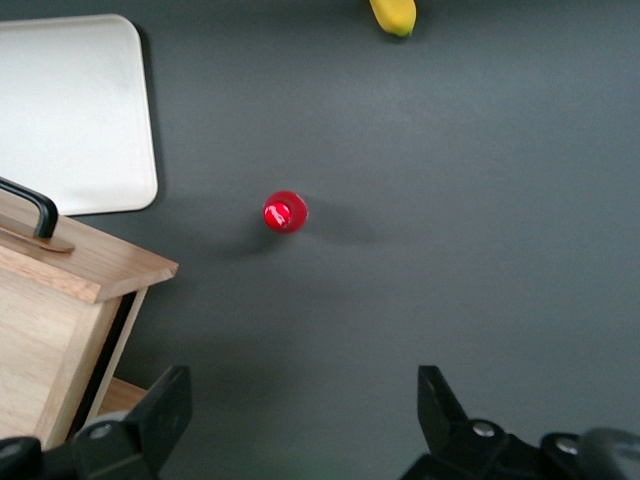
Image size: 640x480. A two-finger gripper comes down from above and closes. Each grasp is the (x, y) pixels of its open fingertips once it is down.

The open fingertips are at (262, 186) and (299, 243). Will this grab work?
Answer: Yes

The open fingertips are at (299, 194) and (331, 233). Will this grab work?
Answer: No

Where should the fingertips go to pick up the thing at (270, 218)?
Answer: [[274, 188], [298, 236]]

